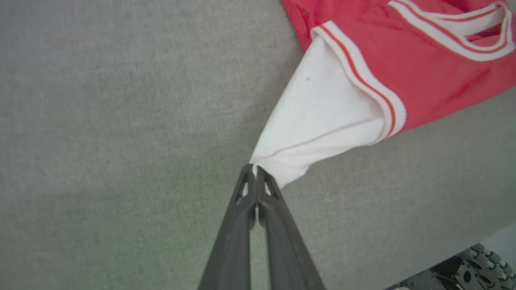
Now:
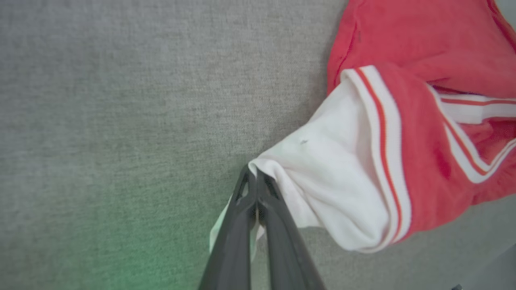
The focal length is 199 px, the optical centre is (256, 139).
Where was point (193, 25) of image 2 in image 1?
[250, 68]
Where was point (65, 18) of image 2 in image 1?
[176, 73]
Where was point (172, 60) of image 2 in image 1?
[241, 92]
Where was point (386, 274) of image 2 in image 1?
[398, 226]
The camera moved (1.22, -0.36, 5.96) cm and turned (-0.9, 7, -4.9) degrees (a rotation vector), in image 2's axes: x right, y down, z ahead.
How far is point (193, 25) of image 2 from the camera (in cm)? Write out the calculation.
In image 1: (250, 68)
Lens distortion: small
With the camera's turn undone = (250, 68) rotated by (0.9, -7, 4.9) degrees = (232, 62)
Parallax in x = 232 - 193 = 39 px
Pixels from centre = 232 - 256 = -24 px
Depth = (focal length * move right - pixels from centre * move ahead) / parallax = (199 * 1.22 - (-24) * 5.96) / 39 = (242.78 - (-143.04)) / 39 = 385.82 / 39 = 9.9 cm
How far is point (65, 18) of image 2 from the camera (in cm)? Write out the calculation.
In image 1: (176, 73)
Lens distortion: too large to triangulate
Estimated depth: about 8.7 cm
